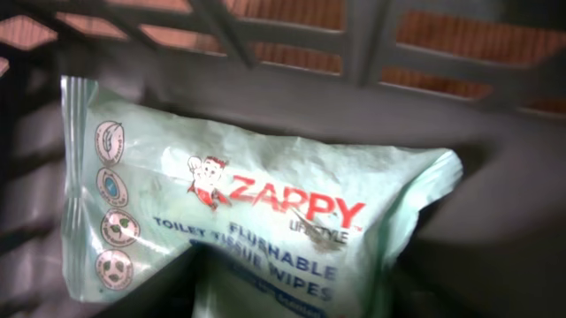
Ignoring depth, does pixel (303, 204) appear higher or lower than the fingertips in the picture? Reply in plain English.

Pixel (303, 204) is higher in the picture.

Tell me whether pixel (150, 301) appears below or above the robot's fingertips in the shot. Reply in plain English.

Pixel (150, 301) appears below the robot's fingertips in the shot.

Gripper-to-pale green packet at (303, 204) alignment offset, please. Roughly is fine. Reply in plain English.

Aligning the claw with the pale green packet in the gripper's frame takes 6 mm right and 31 mm up.

